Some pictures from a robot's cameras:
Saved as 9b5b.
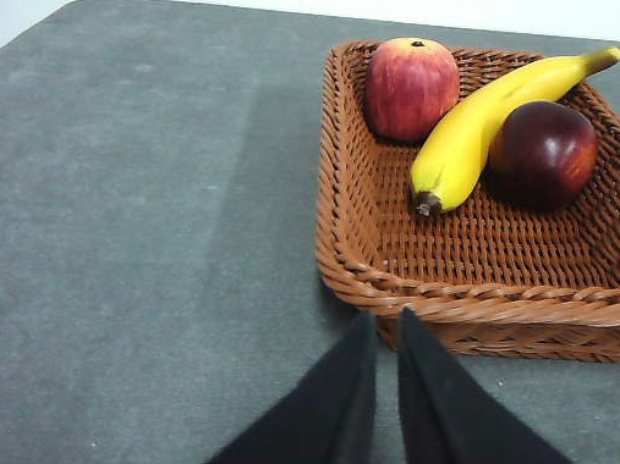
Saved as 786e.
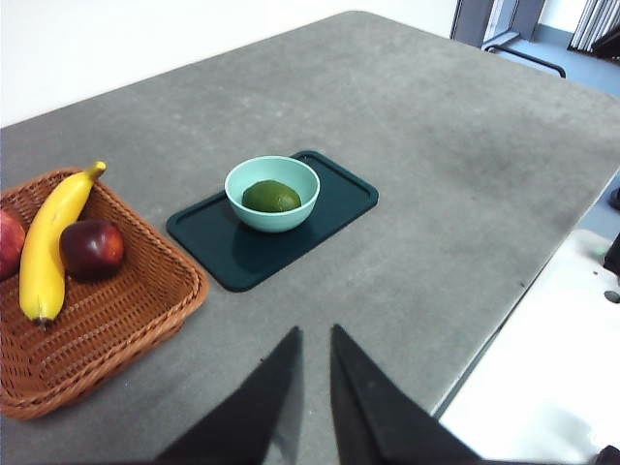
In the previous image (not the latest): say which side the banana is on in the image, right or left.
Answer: right
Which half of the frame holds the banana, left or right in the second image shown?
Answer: left
